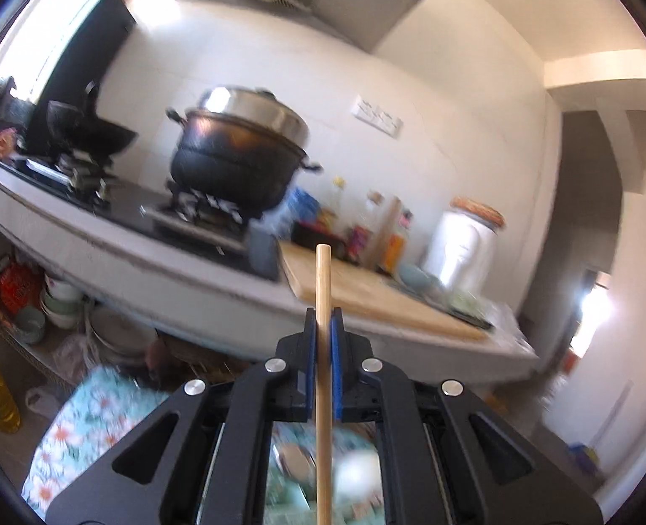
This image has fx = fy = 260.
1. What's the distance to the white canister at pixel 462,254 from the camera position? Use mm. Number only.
718
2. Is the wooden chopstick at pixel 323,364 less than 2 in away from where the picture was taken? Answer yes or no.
no
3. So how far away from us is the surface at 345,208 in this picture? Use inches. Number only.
34.3
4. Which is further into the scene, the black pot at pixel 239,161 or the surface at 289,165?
surface at 289,165
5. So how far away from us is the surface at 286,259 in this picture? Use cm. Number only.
45.9
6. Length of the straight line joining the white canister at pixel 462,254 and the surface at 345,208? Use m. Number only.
0.419
